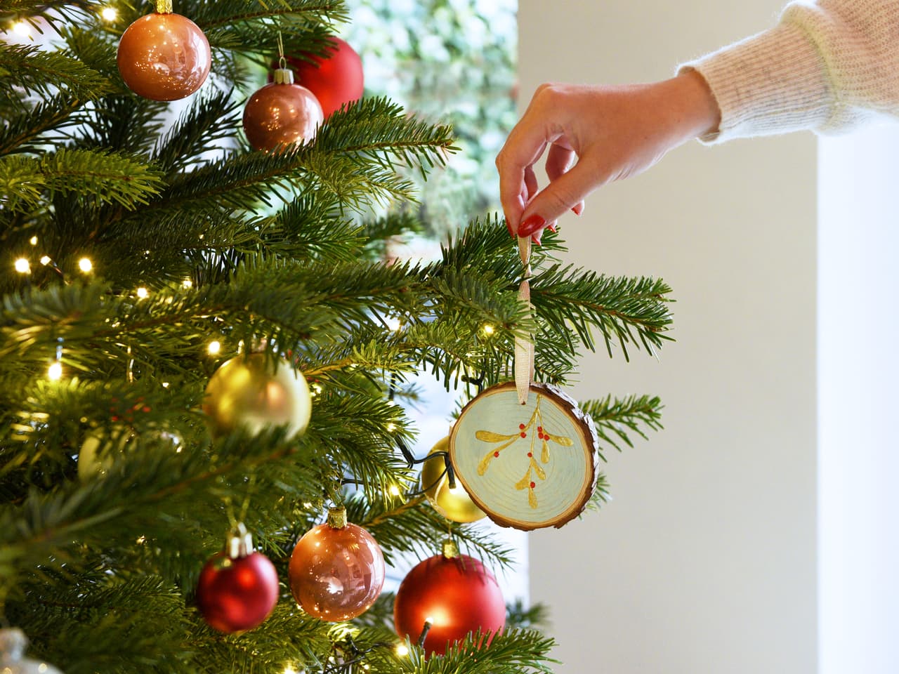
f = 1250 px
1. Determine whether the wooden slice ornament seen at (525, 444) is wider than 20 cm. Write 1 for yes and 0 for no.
0
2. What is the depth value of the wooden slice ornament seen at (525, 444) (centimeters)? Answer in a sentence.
It's about 77.1 cm away.
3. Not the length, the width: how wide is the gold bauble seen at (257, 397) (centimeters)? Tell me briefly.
Roughly 5.6 cm.
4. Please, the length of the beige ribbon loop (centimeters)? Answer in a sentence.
I'd say 10.2 cm.
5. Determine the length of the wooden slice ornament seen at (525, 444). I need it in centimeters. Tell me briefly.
Roughly 18.0 cm.
